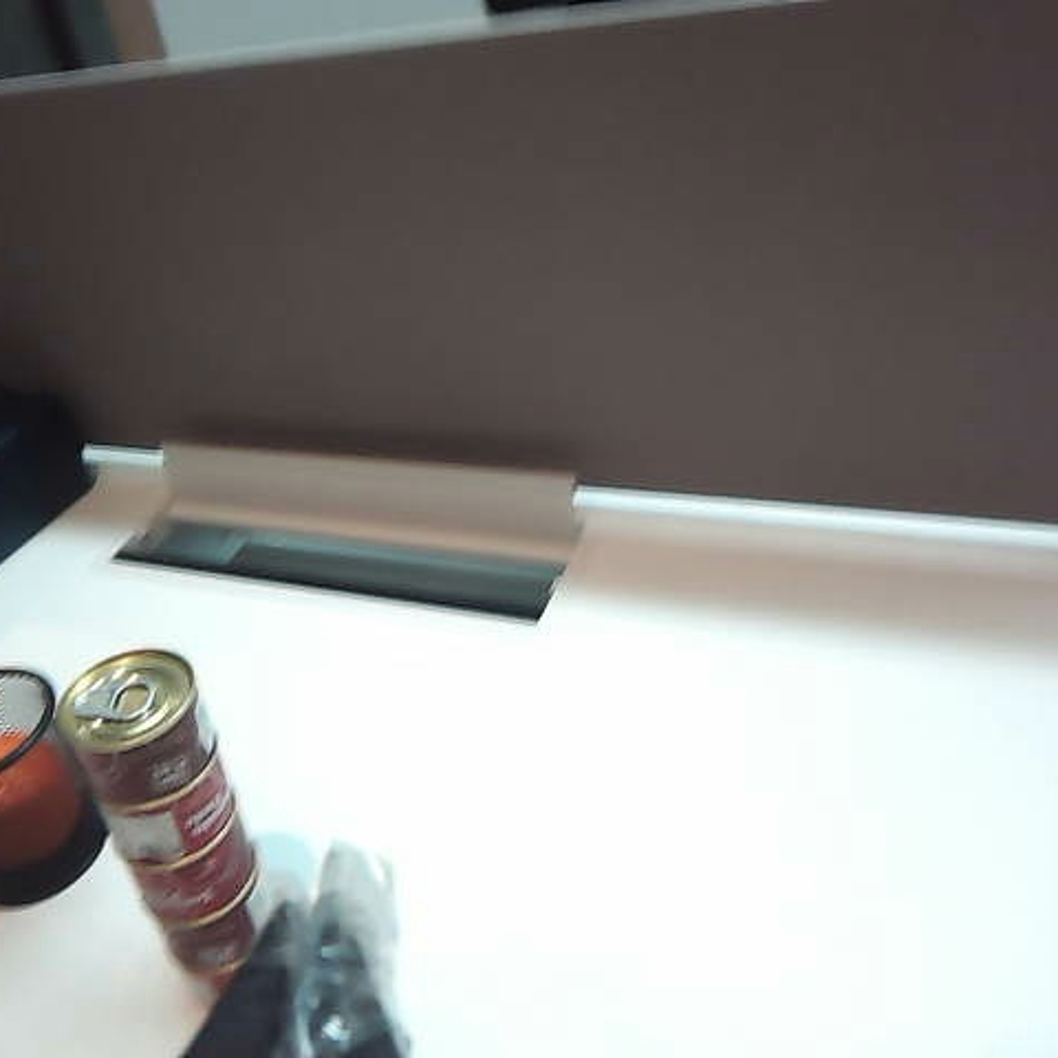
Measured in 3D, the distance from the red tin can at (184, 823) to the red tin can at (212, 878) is 1.4 inches.
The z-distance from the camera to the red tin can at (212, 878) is 16.9 inches.
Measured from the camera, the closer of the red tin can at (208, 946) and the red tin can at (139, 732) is the red tin can at (139, 732).
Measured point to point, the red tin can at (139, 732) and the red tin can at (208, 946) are 4.9 inches apart.
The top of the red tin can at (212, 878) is 4.1 inches above the table.
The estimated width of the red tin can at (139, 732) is 1.9 inches.
